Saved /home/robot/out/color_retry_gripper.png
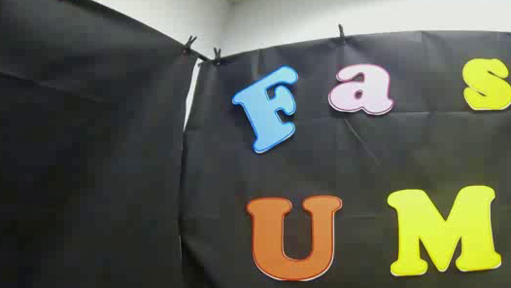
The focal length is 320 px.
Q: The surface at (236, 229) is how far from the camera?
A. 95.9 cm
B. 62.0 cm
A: A
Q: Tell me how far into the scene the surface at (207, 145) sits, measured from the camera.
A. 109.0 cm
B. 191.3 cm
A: A
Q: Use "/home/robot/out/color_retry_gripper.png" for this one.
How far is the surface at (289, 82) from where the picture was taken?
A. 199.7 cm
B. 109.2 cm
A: B
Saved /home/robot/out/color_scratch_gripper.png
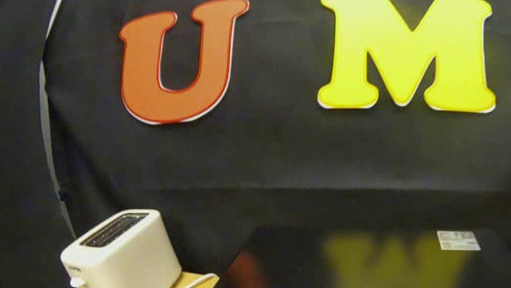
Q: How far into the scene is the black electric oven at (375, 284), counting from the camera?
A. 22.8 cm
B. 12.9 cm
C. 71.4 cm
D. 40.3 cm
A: A
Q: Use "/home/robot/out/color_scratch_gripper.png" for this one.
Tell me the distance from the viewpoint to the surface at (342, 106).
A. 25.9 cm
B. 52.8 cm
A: B
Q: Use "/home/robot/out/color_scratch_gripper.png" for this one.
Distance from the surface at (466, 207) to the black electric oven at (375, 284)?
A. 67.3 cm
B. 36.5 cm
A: B
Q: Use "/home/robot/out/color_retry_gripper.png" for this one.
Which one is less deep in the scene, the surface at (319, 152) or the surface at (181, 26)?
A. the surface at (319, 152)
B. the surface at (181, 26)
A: A
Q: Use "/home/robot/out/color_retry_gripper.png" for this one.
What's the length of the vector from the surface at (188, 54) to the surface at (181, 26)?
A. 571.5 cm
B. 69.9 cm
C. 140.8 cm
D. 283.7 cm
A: B
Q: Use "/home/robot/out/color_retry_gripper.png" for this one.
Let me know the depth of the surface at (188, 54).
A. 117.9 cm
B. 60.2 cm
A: A
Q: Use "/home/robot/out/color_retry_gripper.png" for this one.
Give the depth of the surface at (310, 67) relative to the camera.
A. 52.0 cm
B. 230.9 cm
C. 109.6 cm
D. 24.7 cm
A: C
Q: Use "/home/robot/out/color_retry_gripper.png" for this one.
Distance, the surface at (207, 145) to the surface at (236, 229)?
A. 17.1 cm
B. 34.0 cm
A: B
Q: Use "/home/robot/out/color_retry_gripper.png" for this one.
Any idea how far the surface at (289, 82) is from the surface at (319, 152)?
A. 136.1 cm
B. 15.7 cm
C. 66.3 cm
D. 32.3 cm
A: D
